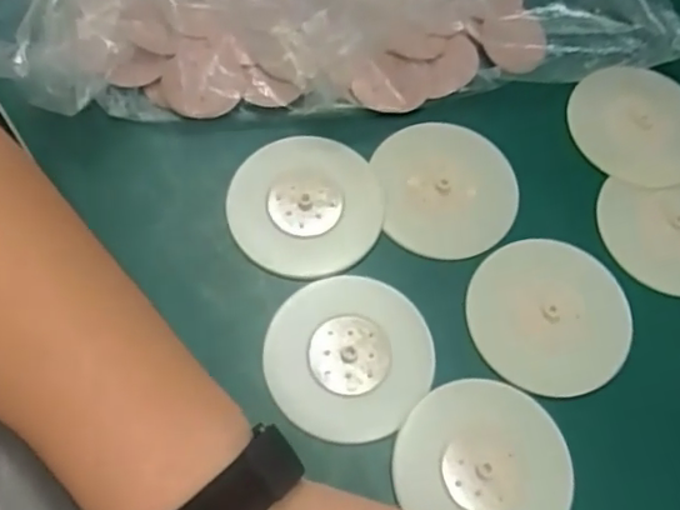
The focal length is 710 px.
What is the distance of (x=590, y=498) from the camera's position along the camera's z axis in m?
0.411

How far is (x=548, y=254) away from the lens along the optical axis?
38.7cm

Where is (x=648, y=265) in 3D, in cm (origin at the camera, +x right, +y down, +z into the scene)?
(17.2, 0.6, 39.6)

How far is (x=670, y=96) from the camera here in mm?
424

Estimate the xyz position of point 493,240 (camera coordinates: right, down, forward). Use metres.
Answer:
(0.085, -0.008, 0.392)

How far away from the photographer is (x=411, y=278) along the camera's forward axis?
0.383 m

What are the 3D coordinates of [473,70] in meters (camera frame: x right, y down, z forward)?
(0.080, -0.111, 0.425)

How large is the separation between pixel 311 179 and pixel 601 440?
0.225 meters

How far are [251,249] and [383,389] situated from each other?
4.06 inches

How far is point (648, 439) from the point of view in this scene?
1.336ft

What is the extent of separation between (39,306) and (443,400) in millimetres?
194

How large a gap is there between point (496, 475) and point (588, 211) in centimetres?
16.3

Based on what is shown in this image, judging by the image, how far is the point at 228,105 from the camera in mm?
408

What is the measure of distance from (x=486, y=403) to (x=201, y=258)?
6.62 inches

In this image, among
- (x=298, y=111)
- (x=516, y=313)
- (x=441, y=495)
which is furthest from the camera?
(x=298, y=111)

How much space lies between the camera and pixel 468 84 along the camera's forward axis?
1.390ft

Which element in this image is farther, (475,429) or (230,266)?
(230,266)

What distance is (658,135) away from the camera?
0.421m

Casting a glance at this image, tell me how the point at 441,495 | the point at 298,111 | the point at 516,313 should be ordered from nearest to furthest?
the point at 441,495 → the point at 516,313 → the point at 298,111

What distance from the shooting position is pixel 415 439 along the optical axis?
347mm

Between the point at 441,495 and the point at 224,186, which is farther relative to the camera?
the point at 224,186

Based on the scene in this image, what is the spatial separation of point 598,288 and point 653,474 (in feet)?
0.395

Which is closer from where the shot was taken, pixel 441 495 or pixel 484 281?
pixel 441 495
